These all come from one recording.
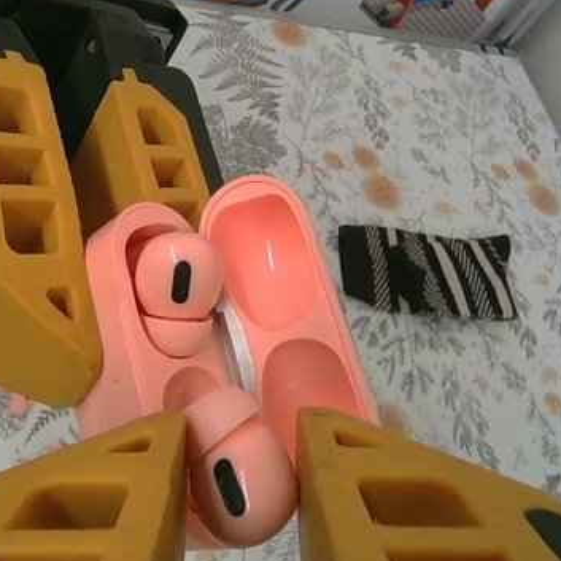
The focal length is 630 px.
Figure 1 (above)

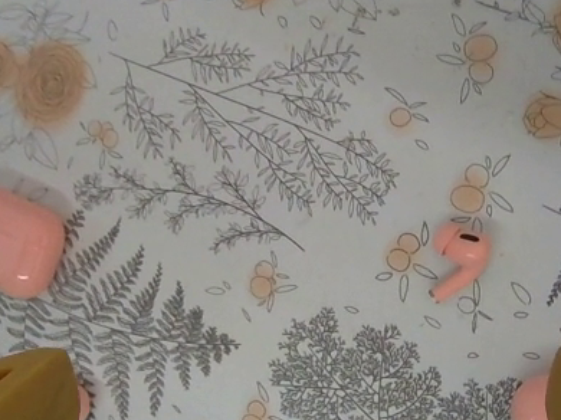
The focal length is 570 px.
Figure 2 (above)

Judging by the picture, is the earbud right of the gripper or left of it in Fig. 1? left
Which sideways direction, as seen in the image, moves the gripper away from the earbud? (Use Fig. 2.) left
